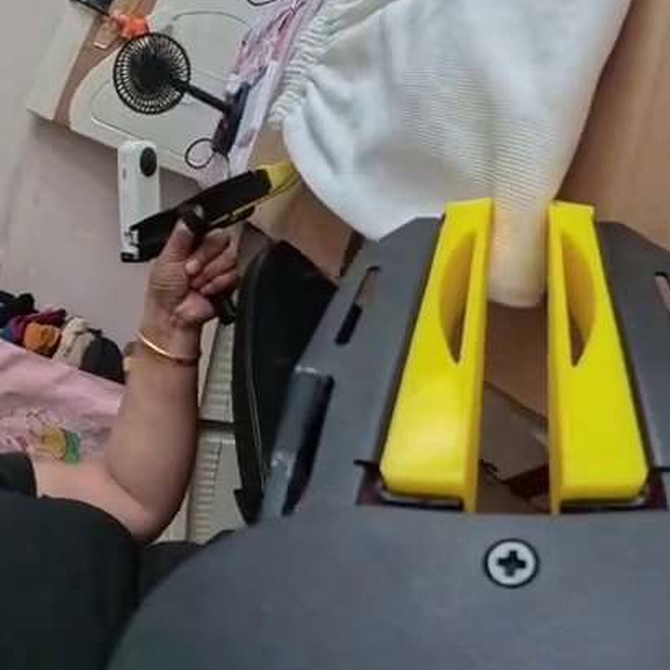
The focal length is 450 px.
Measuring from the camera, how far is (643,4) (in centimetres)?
24.5

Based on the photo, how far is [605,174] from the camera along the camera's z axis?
0.281 m

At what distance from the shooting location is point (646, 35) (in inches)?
9.63

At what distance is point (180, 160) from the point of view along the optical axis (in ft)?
9.031
